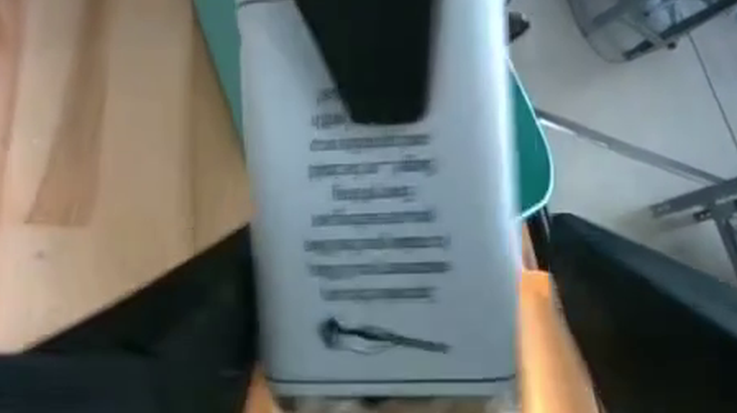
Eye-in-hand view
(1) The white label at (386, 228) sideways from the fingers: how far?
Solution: 1 centimeter to the left
